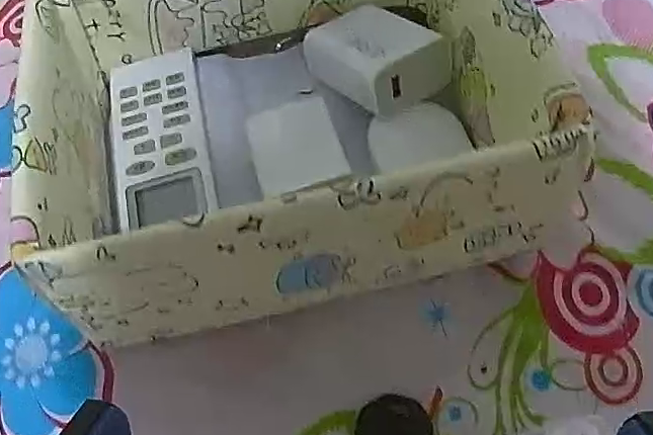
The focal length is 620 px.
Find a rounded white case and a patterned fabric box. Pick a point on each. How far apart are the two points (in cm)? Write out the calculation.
Rounded white case: pixel (418, 141), depth ≈ 27.8 cm
Patterned fabric box: pixel (322, 242), depth ≈ 20.1 cm
Difference in the image plane ≈ 5.8 cm
Depth difference = 27.8 - 20.1 = 7.7 cm
Total distance = sqrt(difference in the image plane^2 + depth difference^2) = sqrt(5.8^2 + 7.7^2) = 9.6 cm
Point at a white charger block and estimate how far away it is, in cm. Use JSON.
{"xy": [378, 60], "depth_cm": 26.5}
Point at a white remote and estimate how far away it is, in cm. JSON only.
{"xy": [160, 141], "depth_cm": 26.7}
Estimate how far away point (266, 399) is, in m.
0.252
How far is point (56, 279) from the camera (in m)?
0.177
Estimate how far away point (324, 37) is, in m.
0.284
